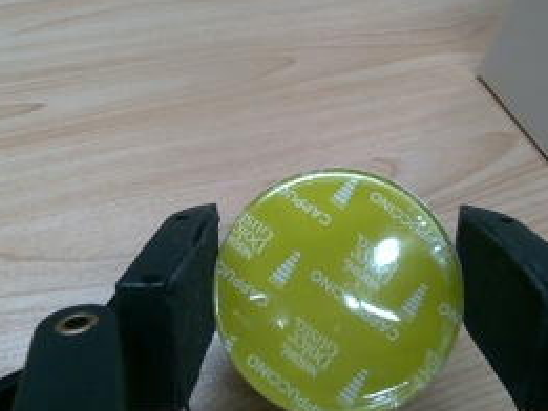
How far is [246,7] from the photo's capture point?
0.210 meters

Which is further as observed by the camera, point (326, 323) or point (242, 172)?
point (242, 172)

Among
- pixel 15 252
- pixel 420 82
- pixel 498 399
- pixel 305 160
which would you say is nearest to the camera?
pixel 498 399

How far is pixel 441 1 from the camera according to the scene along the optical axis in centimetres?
21.8

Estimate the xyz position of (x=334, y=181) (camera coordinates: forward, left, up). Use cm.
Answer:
(8.9, -1.2, 0.5)

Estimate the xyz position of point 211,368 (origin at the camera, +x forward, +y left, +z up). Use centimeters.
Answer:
(11.9, 1.6, -4.3)

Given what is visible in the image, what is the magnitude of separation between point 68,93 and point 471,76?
0.161m

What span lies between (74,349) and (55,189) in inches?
4.03

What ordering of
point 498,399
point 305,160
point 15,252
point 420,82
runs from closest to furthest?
point 498,399, point 15,252, point 305,160, point 420,82

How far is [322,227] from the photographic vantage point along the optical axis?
8.6 centimetres

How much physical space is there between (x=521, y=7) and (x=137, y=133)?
0.143 meters

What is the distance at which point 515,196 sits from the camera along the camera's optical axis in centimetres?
15.3

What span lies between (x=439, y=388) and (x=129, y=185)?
11.2 cm

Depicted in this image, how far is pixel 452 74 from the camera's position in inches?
7.39

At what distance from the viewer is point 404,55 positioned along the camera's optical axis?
0.635 feet

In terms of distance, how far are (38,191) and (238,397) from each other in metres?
0.092

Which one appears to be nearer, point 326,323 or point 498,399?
point 326,323

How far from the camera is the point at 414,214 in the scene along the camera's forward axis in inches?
3.36

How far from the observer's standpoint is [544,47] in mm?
151

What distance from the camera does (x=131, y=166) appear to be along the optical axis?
0.156 m

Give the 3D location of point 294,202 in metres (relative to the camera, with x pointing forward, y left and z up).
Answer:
(0.088, -0.004, 0.001)

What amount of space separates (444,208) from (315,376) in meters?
0.090

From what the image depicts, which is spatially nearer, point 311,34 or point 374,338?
point 374,338
